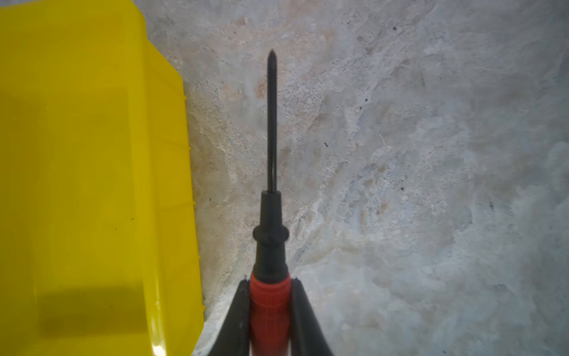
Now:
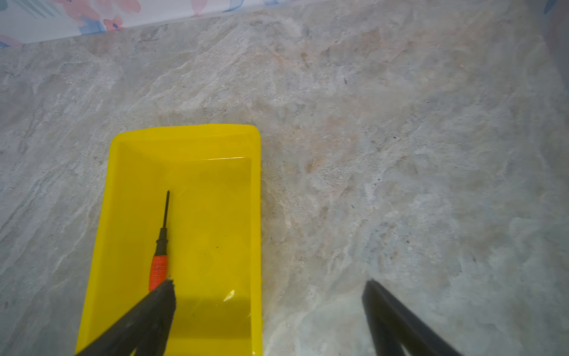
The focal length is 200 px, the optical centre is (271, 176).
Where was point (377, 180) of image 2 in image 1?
[363, 101]
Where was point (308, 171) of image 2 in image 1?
[259, 95]
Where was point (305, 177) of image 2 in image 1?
[255, 105]
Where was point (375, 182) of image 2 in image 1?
[361, 104]
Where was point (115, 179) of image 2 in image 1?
out of view
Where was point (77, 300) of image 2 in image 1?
out of view
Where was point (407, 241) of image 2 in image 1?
[401, 188]
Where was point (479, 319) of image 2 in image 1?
[486, 280]
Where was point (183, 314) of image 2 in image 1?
[99, 306]
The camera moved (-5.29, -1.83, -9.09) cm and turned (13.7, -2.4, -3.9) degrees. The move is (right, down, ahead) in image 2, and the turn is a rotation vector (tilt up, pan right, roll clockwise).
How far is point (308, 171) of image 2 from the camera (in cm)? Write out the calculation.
In image 1: (259, 95)
Lens distortion: small
With the camera's turn undone = (259, 95) rotated by (-13.7, 2.4, 3.9) degrees = (272, 146)
Shift in x = 272 - 308 = -36 px
Pixels from centre = 272 - 271 = 1 px
Depth = (focal length * move right - pixels from centre * move ahead) / shift = (200 * (-5.29) - 1 * (-9.09)) / (-36) = (-1058 - (-9.09)) / (-36) = -1048.91 / (-36) = 29.1 cm
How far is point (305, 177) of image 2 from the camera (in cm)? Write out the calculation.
In image 1: (255, 105)
Lens distortion: small
With the camera's turn undone = (255, 105) rotated by (-13.7, 2.4, 3.9) degrees = (267, 155)
Shift in x = 267 - 305 = -38 px
Pixels from centre = 267 - 271 = -4 px
Depth = (focal length * move right - pixels from centre * move ahead) / shift = (200 * (-5.29) - (-4) * (-9.09)) / (-38) = (-1058 - 36.36) / (-38) = -1094.36 / (-38) = 28.8 cm
